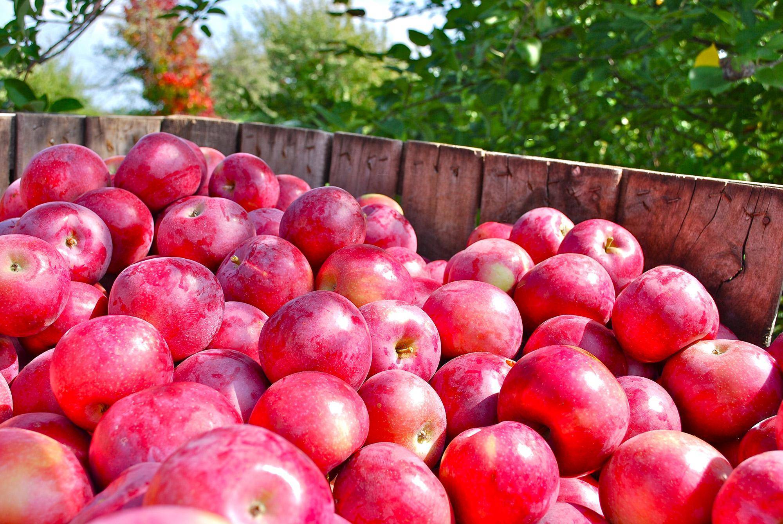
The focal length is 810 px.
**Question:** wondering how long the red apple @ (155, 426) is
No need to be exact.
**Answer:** Roughly 76 mm.

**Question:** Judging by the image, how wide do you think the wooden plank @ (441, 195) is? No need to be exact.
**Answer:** About 79 mm across.

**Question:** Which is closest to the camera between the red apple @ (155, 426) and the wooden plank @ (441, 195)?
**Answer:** The red apple is closer to the camera.

